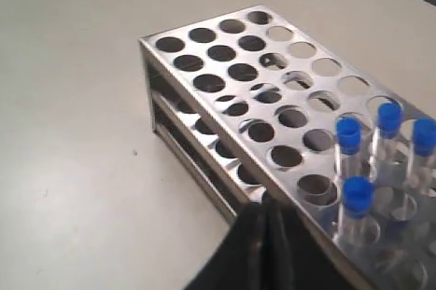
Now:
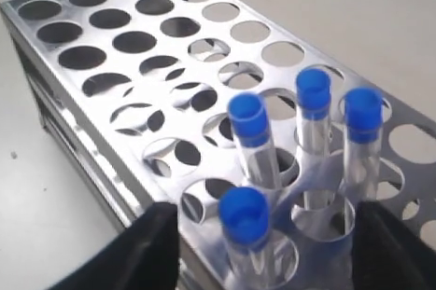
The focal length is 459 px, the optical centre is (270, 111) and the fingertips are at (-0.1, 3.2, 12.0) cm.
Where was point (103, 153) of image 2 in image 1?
[234, 154]
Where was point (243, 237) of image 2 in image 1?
[355, 207]
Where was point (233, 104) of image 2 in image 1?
[339, 125]
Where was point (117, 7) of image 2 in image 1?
[224, 44]
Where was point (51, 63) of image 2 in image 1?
[189, 87]
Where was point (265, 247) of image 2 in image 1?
[365, 217]
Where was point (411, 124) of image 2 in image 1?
out of view
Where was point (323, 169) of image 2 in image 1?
[390, 172]
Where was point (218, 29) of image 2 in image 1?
[301, 64]
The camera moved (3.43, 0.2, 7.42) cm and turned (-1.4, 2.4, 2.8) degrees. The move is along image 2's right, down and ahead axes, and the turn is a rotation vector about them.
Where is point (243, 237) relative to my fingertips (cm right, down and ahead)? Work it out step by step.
Match in image 1: (355, 207)
Lens distortion: small
With the camera's turn undone = (355, 207) rotated by (1.4, -2.4, -2.8) degrees = (339, 191)
Shift in x = 339 - 243 = 96 px
Pixels from centre = 339 - 270 = 69 px
Depth = (focal length * move right - pixels from centre * move ahead) / shift = (459 * 3.43 - 69 * 7.42) / 96 = (1574.37 - 511.98) / 96 = 1062.39 / 96 = 11.1 cm
Right of the camera = (x - centre x) * depth / focal length = (243 - 270) * 11.1 / 459 = -0.7 cm
Down from the camera = (y - centre y) * depth / focal length = (237 - 111) * 11.1 / 459 = 3.0 cm
From the fingertips = (right, down, depth) - fingertips = (-0.7, 3.0, 11.1) - (-0.1, 3.2, 12.0) = (-0.6, -0.2, -0.9) cm
Would closing now pinch that exact spot? yes
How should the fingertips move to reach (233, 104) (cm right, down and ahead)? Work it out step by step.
Match in image 1: (339, 125)
Lens distortion: small
With the camera's turn undone = (339, 125) rotated by (1.4, -2.4, -2.8) degrees = (320, 111)
Shift in x = 320 - 233 = 87 px
Pixels from centre = 320 - 270 = 50 px
Depth = (focal length * move right - pixels from centre * move ahead) / shift = (459 * 3.43 - 50 * 7.42) / 87 = (1574.37 - 371) / 87 = 1203.37 / 87 = 13.8 cm
Right of the camera = (x - centre x) * depth / focal length = (233 - 270) * 13.8 / 459 = -1.1 cm
Down from the camera = (y - centre y) * depth / focal length = (104 - 111) * 13.8 / 459 = -0.2 cm
From the fingertips = (right, down, depth) - fingertips = (-1.1, -0.2, 13.8) - (-0.1, 3.2, 12.0) = (-1.0, -3.4, 1.8) cm
Would closing now pinch that exact spot? no
